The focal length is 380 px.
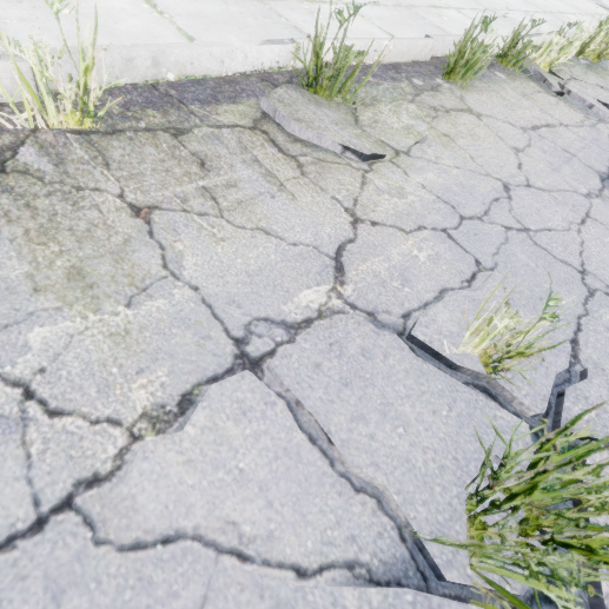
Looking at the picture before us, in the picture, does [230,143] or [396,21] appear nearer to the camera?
[230,143]

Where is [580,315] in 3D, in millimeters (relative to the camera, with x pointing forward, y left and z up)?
(1718, -1181, -44)

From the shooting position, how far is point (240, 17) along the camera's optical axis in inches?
105

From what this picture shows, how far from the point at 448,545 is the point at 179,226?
123 cm

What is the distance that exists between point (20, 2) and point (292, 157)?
1754 millimetres

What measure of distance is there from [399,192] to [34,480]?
178 centimetres

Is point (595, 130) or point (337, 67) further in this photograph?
point (595, 130)

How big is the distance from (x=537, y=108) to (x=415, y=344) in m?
3.03

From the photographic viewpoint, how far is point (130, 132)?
1.55 metres

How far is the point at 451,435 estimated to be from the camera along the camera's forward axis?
1.13m

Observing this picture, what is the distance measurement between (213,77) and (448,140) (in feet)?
4.77

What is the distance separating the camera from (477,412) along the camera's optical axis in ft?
3.94

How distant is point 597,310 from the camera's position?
178 cm

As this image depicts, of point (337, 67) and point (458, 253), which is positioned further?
point (337, 67)

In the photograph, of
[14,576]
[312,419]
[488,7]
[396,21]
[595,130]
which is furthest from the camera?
[488,7]

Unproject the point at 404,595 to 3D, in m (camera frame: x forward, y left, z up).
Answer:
(0.84, -0.21, -0.63)

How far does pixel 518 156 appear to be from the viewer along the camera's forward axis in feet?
8.39

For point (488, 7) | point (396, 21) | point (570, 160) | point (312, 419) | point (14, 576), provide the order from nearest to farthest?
point (14, 576), point (312, 419), point (570, 160), point (396, 21), point (488, 7)

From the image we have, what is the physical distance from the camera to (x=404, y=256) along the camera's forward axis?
160 centimetres

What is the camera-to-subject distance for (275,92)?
1907mm

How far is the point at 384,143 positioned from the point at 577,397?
1.53m

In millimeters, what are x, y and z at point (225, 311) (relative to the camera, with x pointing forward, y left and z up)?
(1178, 253, -22)

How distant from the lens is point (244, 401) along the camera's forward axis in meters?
0.96
